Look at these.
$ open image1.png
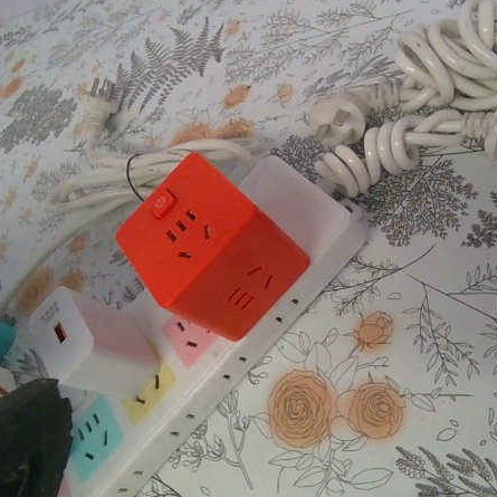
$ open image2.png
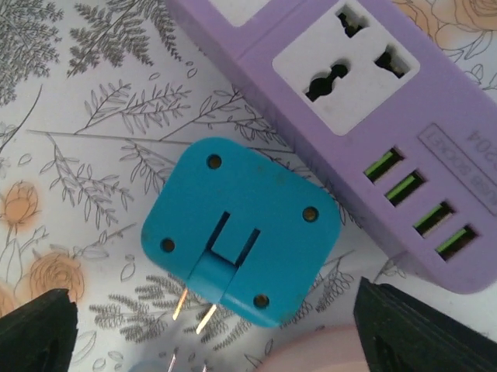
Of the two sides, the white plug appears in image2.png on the right.
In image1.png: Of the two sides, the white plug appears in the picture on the left.
